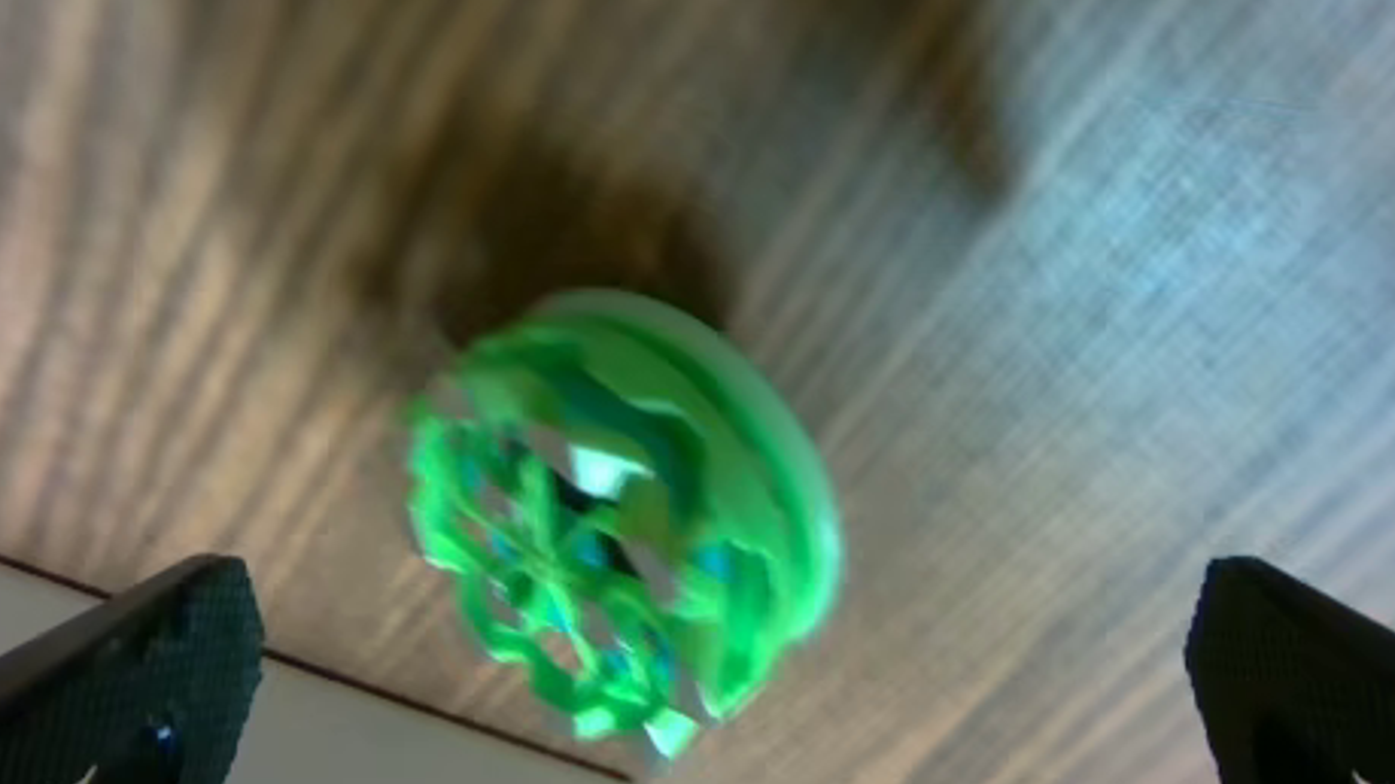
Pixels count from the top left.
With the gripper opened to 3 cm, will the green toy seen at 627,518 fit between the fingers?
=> no
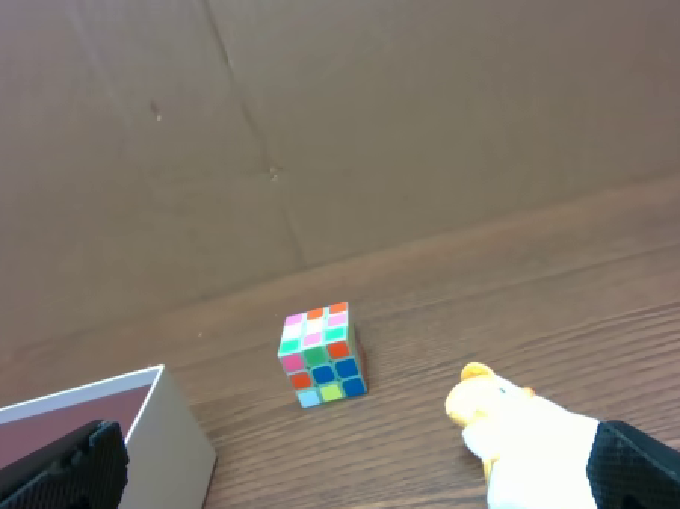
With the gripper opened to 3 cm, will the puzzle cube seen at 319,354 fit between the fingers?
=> no
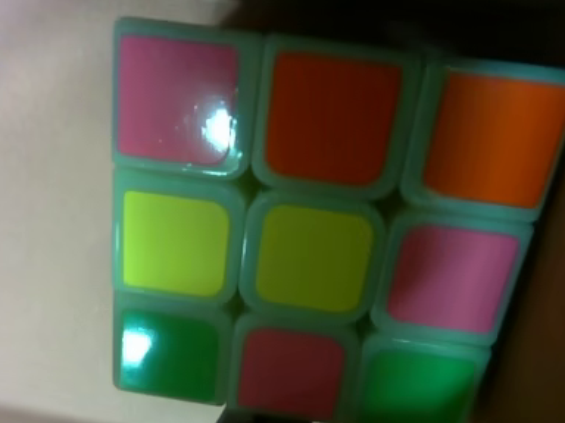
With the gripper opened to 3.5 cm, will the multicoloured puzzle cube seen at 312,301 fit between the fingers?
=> no
